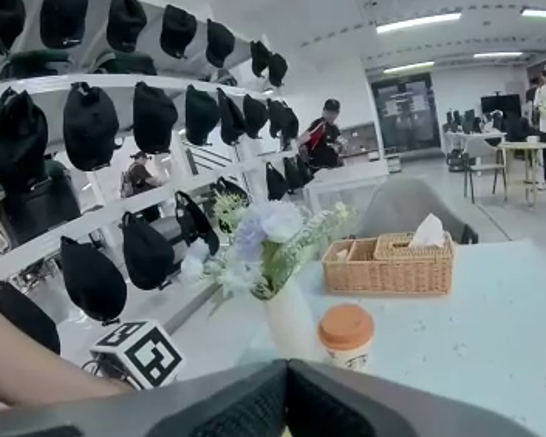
In the comparison between the orange-lidded cup near (x=345, y=334) and pixel (x=423, y=98), the closer to the camera is the orange-lidded cup near (x=345, y=334).
Relative to the camera, pixel (x=302, y=62) sits at a depth of 438 cm.
Of pixel (x=364, y=369) and pixel (x=452, y=182), the one in front from the camera's view is pixel (x=364, y=369).
Looking through the camera, pixel (x=469, y=172) is about 246 cm away.
Looking through the camera, pixel (x=404, y=337) is about 37 cm away.
The distance of the orange-lidded cup near (x=345, y=334) from pixel (x=243, y=119) is about 114 cm.
